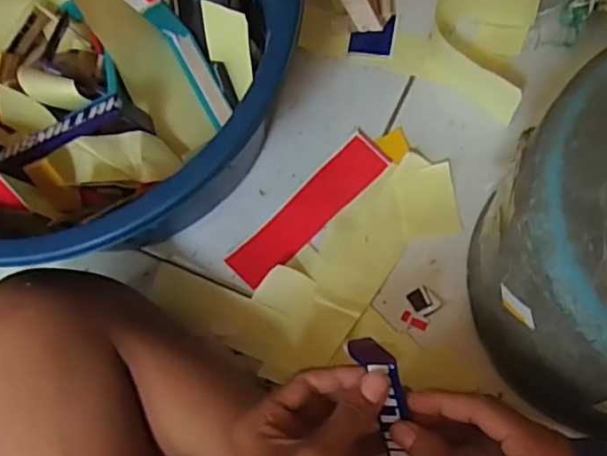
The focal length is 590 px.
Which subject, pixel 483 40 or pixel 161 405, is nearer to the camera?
pixel 161 405

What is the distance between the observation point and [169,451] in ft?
1.267

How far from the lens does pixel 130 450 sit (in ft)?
1.226

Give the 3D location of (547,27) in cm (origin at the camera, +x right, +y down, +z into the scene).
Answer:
(20.8, -16.8, 51.9)

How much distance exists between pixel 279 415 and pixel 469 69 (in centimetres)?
31.6

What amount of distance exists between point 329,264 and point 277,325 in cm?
6.5

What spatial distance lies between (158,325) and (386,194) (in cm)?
21.1

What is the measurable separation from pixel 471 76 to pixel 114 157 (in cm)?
28.6

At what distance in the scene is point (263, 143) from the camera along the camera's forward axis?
530 mm

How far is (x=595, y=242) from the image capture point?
30.0 centimetres

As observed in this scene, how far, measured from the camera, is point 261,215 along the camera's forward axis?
0.512 m

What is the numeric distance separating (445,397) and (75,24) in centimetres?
41.5

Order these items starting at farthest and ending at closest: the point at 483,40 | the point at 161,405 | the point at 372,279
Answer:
the point at 483,40 > the point at 372,279 > the point at 161,405

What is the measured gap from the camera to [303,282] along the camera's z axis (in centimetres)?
48.0

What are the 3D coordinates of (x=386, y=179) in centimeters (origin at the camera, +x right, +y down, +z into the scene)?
(7.0, -3.8, 50.2)

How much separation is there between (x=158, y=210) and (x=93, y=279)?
3.45 inches

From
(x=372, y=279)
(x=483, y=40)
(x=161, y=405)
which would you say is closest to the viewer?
(x=161, y=405)

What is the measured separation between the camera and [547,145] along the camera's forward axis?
0.322 m

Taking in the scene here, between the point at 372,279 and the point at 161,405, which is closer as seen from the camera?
the point at 161,405

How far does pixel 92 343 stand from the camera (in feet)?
1.277

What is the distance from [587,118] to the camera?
323mm

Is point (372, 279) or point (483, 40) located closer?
point (372, 279)

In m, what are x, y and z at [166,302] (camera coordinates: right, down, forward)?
(-0.114, 0.064, 0.503)
